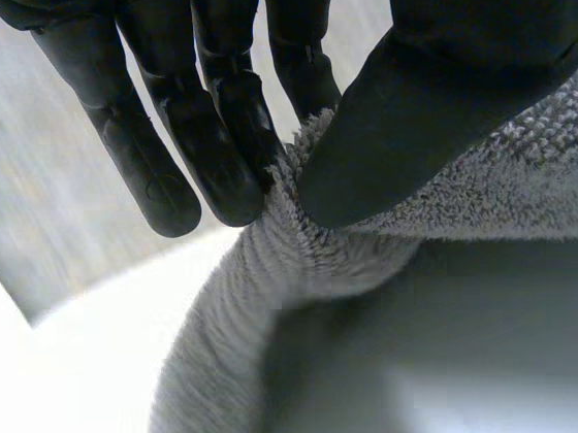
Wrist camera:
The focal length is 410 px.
The 3D distance between point (46,181) and point (5,260) comes to five inches.
The estimated depth of point (87,198) from the camera is twenty-four inches.
The estimated depth of point (81,139) from the camera is twenty-three inches.
Seen from the camera, point (32,213) lies at a depth of twenty-three inches.
